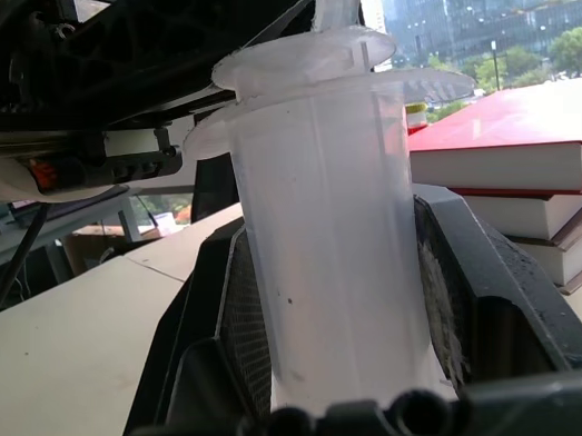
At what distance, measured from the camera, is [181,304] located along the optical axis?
72 millimetres

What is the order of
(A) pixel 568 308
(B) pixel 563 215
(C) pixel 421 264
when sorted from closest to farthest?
(A) pixel 568 308, (C) pixel 421 264, (B) pixel 563 215

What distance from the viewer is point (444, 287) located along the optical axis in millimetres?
72

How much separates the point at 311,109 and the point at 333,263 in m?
0.028

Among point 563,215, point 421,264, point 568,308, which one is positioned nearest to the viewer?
point 568,308

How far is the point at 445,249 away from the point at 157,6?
0.233 ft

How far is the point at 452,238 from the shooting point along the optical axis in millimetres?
71

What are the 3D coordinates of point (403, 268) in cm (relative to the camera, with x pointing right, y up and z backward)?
(2.1, -1.0, -8.3)

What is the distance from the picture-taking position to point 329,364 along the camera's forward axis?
0.086 m

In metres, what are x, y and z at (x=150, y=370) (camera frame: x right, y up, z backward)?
(-0.020, -0.021, -0.062)

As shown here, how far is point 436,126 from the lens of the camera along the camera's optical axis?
42.4 cm

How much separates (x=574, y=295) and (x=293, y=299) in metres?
0.317

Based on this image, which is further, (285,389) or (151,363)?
(285,389)

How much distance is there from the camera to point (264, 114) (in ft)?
0.247

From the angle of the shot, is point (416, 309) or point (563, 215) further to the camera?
point (563, 215)

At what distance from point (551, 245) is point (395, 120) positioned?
11.06 inches

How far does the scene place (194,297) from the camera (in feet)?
0.236

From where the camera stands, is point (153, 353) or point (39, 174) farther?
point (39, 174)

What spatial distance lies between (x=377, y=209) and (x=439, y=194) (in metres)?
0.017

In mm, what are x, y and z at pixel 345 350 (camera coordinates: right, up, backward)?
(10, -25, -85)

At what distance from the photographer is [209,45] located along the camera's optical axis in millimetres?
82

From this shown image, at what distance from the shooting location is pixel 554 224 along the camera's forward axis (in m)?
0.309
